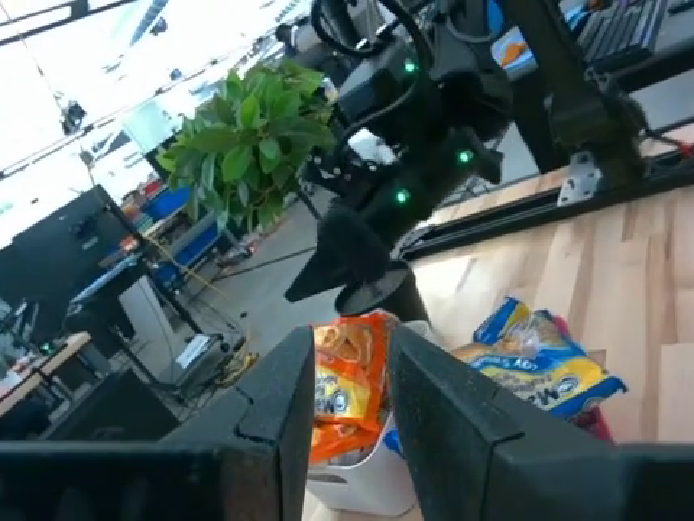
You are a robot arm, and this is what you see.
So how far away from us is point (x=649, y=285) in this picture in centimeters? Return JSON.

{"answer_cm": 52}

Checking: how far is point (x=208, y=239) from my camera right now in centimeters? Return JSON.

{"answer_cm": 583}

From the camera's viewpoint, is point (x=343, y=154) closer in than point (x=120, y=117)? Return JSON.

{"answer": true}

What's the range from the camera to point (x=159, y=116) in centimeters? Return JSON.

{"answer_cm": 522}

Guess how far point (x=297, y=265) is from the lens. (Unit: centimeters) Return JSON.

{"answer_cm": 461}

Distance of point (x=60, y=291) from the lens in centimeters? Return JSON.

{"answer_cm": 328}

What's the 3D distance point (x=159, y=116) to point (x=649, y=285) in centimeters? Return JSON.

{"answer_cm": 557}

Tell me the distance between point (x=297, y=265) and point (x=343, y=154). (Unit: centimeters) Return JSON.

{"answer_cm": 425}

